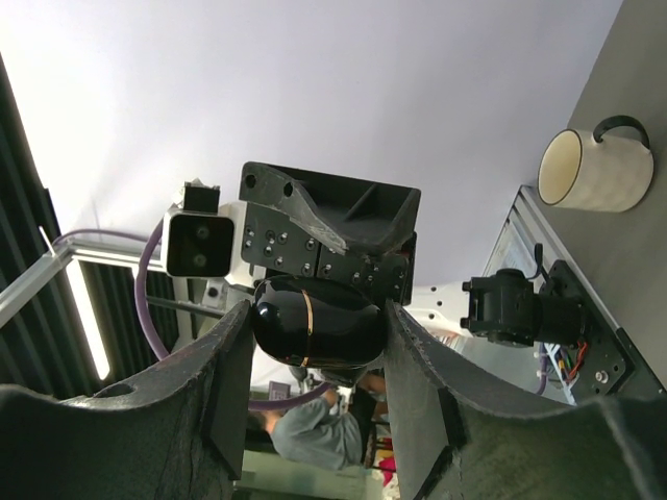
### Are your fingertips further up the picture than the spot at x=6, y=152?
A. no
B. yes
A

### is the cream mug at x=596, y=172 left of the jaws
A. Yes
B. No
B

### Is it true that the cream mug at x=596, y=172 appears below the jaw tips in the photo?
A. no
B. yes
A

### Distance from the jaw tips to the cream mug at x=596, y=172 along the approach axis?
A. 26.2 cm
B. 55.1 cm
A

